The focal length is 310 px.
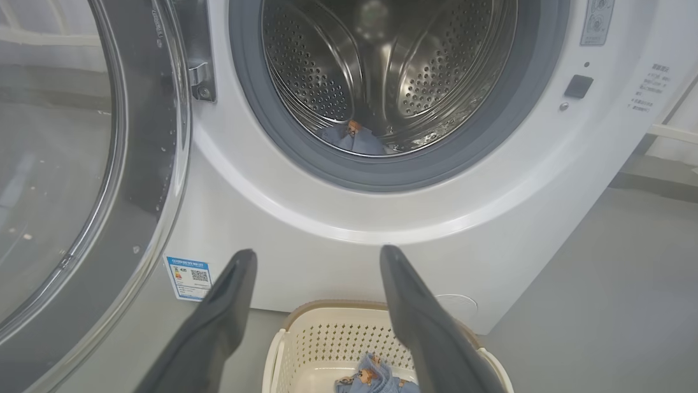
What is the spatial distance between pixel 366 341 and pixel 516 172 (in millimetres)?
317

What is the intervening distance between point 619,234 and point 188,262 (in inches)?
45.36

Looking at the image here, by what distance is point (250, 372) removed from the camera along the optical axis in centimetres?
46.7

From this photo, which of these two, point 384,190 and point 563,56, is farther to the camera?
point 384,190

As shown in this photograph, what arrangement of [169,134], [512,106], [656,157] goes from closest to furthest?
[169,134] → [512,106] → [656,157]

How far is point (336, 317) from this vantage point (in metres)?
0.451

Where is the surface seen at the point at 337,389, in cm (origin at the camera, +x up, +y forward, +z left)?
(-28.4, 45.5, 1.7)

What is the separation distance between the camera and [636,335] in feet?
2.148

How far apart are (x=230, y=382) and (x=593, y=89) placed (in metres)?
0.585

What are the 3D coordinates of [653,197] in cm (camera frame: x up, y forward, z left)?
(-0.5, 119.8, -112.7)

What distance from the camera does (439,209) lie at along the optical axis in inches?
16.57

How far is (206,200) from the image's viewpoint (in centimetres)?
38.7

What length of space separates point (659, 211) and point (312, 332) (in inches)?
51.76

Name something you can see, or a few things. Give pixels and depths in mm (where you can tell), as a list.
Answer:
- basket (327, 344): 474 mm
- open door (35, 188)

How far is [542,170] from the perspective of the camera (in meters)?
0.379

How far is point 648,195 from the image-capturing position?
121.0 cm

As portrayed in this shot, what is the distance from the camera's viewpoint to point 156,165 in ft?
0.848

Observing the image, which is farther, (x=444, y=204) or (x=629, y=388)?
(x=629, y=388)
